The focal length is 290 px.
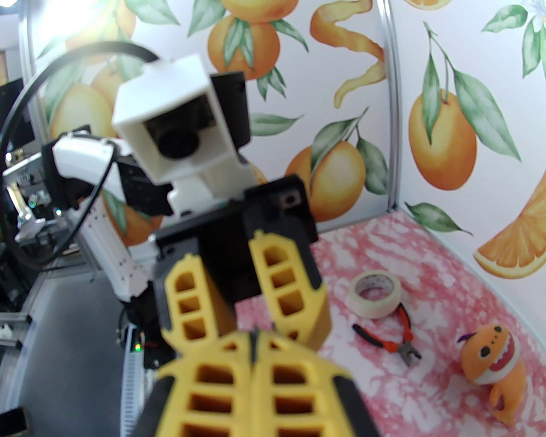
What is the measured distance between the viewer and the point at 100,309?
2.096ft

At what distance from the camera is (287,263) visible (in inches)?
4.78

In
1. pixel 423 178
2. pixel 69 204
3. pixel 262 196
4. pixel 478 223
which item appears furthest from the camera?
pixel 423 178

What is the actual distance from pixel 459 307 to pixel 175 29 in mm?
918

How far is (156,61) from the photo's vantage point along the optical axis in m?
0.107

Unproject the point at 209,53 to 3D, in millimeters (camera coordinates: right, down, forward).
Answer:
(-115, -376, 618)

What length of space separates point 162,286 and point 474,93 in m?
0.691

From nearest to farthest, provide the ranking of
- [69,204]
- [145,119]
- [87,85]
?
[145,119] → [69,204] → [87,85]

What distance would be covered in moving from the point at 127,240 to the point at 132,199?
607 millimetres

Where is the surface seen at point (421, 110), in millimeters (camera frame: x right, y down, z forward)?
(463, -269, 661)

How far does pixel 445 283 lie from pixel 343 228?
0.355 meters

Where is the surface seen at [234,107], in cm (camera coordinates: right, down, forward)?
(-1.6, -7.2, 19.9)

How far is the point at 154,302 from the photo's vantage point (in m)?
0.477

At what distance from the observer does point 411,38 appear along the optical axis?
1.918ft

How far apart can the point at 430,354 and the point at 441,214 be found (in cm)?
42.9

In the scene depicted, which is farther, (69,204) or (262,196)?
(69,204)

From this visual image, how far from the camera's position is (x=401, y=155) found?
0.816 metres

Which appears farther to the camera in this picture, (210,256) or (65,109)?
(65,109)

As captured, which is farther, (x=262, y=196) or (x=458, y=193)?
(x=458, y=193)

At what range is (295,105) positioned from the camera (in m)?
0.720

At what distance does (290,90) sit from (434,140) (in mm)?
418

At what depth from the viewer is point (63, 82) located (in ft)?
1.829

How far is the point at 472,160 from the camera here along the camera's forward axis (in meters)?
0.517
